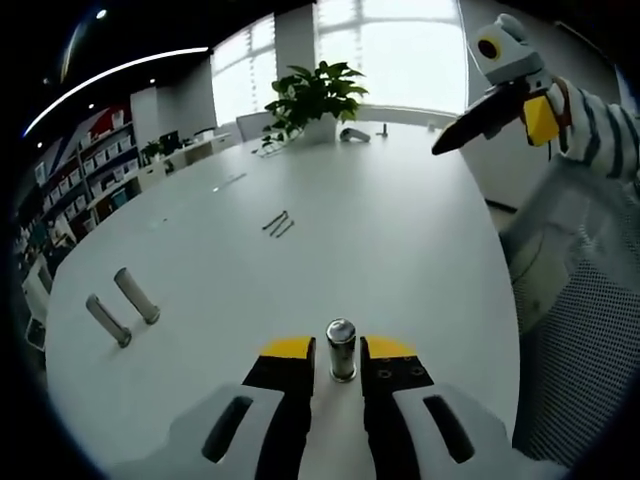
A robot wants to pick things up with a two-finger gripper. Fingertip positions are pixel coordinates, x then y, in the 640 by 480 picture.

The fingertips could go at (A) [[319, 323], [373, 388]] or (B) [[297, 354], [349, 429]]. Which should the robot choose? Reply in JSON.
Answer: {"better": "A", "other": "slips"}

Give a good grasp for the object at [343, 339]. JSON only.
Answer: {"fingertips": [[311, 357], [372, 353]]}

